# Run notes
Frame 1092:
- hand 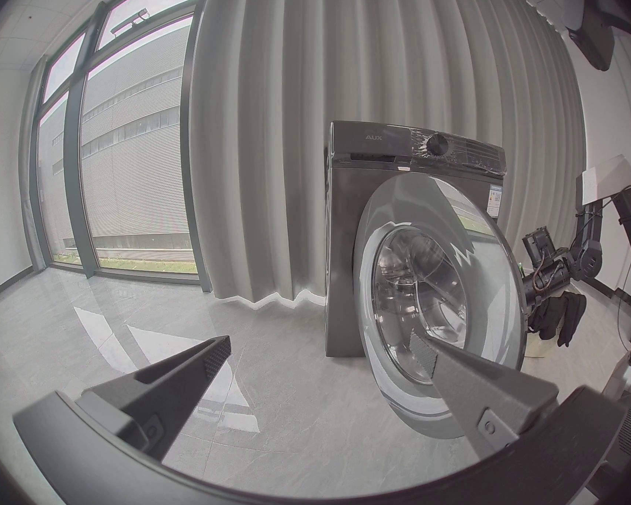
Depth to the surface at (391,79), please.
Approximately 70.6 cm
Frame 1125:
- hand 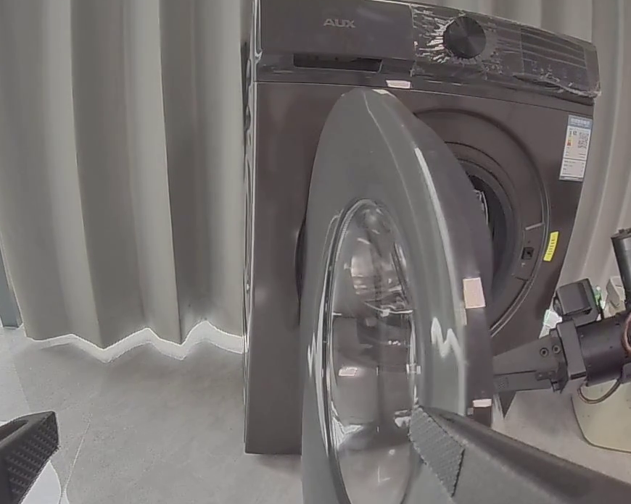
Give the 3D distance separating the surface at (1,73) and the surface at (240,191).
Approximately 67.5 cm
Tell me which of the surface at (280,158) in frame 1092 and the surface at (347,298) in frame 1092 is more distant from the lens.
The surface at (280,158) in frame 1092
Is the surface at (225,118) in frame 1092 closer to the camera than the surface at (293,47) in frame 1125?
No
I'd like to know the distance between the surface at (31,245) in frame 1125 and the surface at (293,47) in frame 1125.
Approximately 86.3 cm
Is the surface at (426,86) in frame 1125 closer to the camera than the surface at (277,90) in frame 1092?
Yes
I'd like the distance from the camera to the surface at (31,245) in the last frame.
Approximately 82.6 cm
